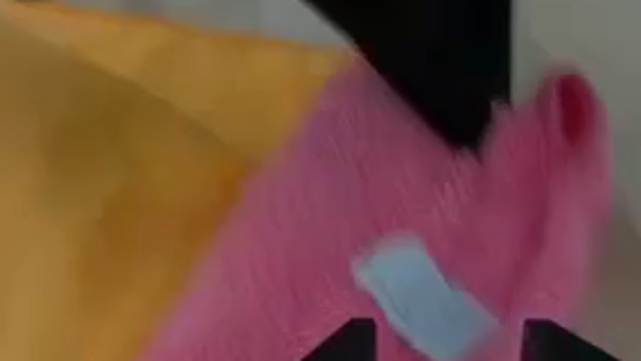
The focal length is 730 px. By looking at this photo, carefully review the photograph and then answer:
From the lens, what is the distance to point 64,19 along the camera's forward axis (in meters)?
0.257

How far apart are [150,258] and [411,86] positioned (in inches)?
3.16

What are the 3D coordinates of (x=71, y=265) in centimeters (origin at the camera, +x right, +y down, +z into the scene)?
(-5.3, 1.8, 16.2)

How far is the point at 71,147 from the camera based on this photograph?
0.585 feet

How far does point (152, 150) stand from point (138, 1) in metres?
0.117

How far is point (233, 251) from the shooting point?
0.178m

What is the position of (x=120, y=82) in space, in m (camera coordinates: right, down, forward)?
(-0.052, -0.025, 0.200)

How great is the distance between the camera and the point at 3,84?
0.591 feet

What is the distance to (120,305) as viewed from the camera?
162 millimetres

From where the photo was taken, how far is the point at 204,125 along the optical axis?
21.1cm

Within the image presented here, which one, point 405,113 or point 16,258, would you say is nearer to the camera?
point 16,258

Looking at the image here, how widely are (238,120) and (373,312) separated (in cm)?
7.8

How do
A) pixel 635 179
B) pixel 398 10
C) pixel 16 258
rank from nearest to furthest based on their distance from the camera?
pixel 16 258
pixel 398 10
pixel 635 179

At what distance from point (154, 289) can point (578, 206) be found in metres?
0.109

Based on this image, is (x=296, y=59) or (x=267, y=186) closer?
(x=267, y=186)

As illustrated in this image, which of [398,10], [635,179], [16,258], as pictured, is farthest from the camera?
[635,179]

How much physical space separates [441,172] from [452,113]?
0.053 feet

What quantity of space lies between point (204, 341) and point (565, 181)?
0.102 meters

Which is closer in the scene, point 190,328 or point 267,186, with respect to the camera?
point 190,328

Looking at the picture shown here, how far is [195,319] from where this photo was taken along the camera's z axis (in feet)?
0.544

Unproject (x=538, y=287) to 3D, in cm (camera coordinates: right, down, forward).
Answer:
(5.4, 2.7, 17.6)

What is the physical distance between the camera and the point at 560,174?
19.2 centimetres

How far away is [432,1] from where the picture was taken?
0.177 metres
